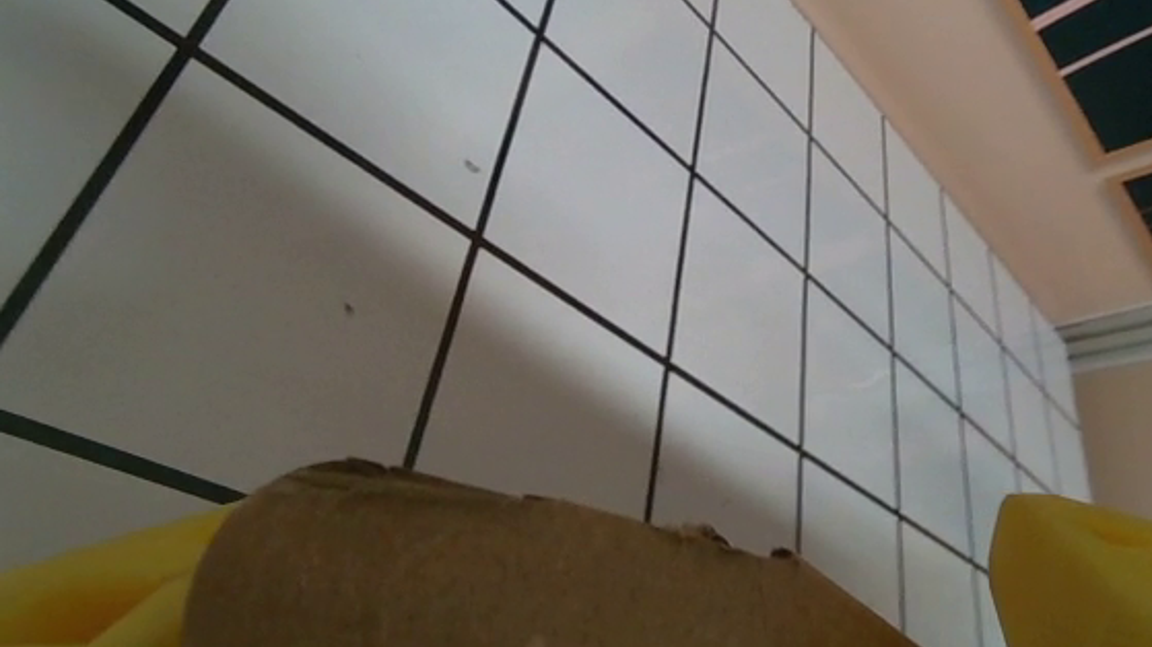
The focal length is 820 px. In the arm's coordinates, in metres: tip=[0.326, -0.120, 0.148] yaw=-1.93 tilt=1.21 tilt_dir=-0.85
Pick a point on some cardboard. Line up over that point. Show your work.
Cardboard: at (446, 637)
Going straight down, the gripper lands at: (151, 596)
Offset right in the image: about -0.039 m, after correcting for the viewing angle (in raw pixels, the point is right of the landing spot)
Offset up in the image: about -0.013 m
Image right, in the arm's axes = (cos(yaw), sin(yaw)) = (cos(-1.93), sin(-1.93)) = (-0.352, -0.936)
Image up, in the arm's axes = (-sin(yaw), cos(yaw)) = (0.936, -0.352)
Move = offset right * image right + offset up * image up = -0.039 * (-0.352, -0.936) + (-0.013) * (0.936, -0.352) = (0.002, 0.041) m
Goal = tip + move = (0.326, -0.120) + (0.002, 0.041) = (0.328, -0.079) m
Distance to move = sqrt(0.002^2 + 0.041^2) = 0.041 m
Lined up already (within 0.02 m)? 0.041 >= 0.02, so no
